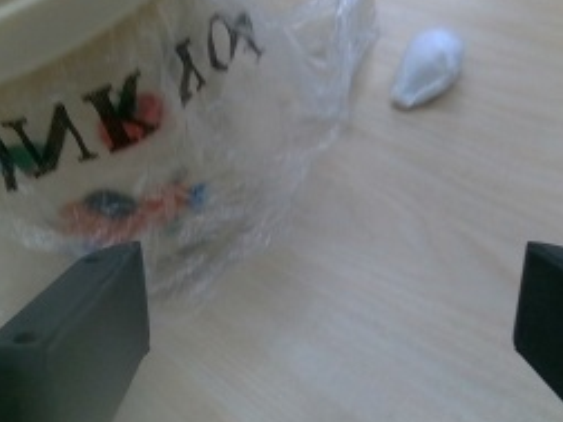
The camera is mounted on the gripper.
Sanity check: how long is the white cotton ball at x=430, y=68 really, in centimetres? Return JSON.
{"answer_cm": 4.4}

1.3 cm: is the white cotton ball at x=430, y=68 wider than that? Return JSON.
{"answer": true}

